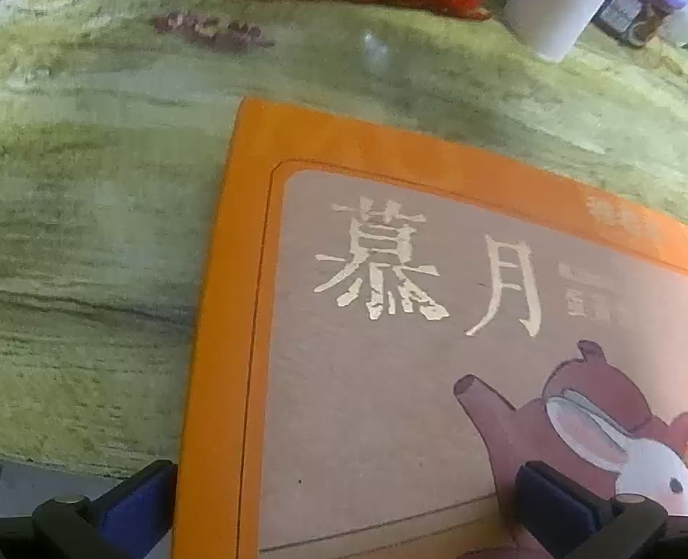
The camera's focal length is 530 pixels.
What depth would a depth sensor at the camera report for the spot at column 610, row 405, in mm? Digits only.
165
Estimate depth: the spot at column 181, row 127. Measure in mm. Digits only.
247
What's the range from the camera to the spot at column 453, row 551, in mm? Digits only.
127
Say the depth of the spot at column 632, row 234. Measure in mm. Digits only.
217
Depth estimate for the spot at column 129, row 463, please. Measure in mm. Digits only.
172
